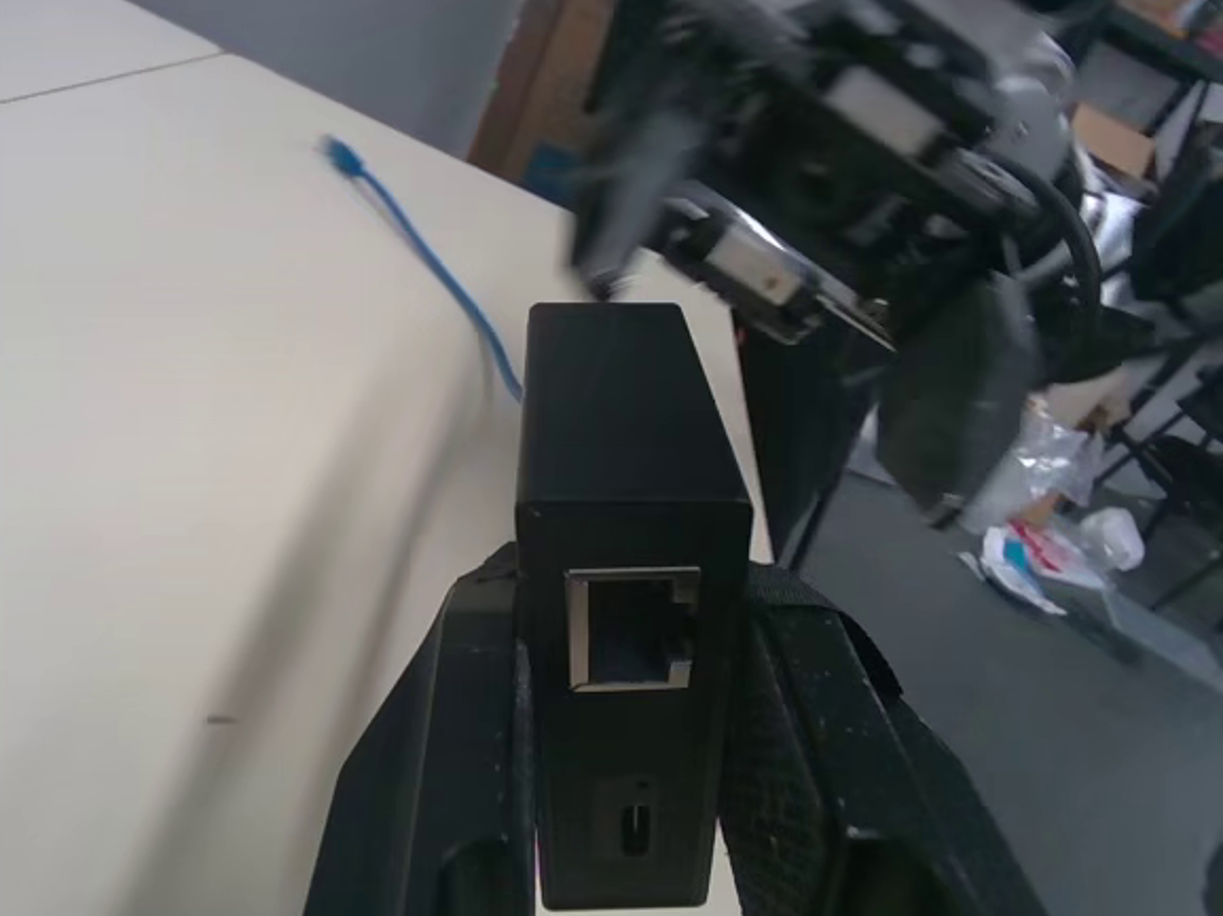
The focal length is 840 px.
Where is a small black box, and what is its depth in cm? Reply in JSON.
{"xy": [633, 500], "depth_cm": 7.3}
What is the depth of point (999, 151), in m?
0.146
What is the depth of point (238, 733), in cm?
20.0
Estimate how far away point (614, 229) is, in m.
0.133
